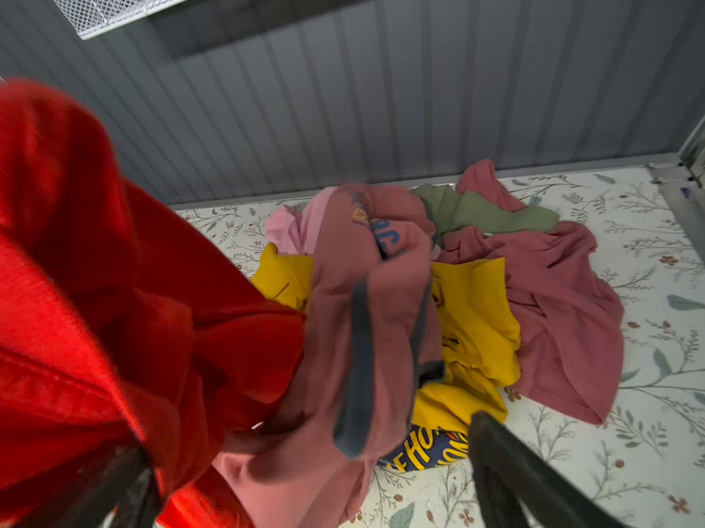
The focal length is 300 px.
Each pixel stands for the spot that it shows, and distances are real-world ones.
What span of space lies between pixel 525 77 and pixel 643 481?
0.45 m

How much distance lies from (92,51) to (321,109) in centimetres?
41.3

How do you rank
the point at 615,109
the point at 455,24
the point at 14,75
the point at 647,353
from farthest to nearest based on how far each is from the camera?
1. the point at 14,75
2. the point at 615,109
3. the point at 455,24
4. the point at 647,353

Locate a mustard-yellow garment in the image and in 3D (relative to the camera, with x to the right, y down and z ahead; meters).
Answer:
(476,310), at (0.133, 0.048, 0.343)

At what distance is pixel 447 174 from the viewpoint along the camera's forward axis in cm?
58.1

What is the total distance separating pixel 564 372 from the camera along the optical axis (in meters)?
0.34

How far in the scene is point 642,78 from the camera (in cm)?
42.7

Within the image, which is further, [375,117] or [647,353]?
[375,117]

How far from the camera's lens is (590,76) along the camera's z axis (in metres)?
0.43

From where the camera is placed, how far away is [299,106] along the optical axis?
1.656 ft

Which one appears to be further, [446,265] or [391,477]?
[446,265]

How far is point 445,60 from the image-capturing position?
1.406ft

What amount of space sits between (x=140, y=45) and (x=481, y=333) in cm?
64.2

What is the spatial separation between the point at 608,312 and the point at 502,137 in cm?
29.3

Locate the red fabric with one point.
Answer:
[28, 274]

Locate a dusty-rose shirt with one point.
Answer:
(371, 293)

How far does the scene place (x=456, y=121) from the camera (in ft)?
1.63

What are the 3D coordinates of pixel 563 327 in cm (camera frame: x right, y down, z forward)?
(21.2, 6.0, 33.0)

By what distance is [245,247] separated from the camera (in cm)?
57.0

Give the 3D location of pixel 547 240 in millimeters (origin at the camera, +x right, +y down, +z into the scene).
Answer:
(234, -27, 391)
